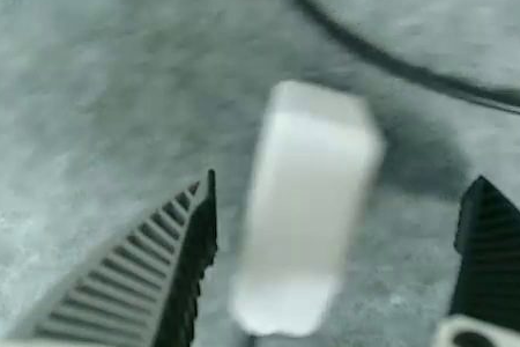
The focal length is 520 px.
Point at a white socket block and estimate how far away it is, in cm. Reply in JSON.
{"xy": [320, 146], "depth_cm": 10.7}
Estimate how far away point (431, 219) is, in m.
0.129
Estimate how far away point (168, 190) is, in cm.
13.8
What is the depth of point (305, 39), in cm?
12.3
